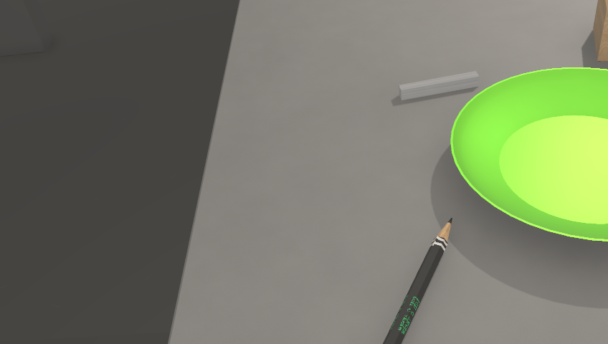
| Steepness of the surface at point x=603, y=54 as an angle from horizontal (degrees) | 90 |
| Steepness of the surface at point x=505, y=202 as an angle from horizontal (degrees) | 31 |
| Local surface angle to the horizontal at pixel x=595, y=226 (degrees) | 27 |
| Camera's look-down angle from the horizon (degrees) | 41 |
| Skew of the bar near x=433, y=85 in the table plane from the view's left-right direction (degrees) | 8 |
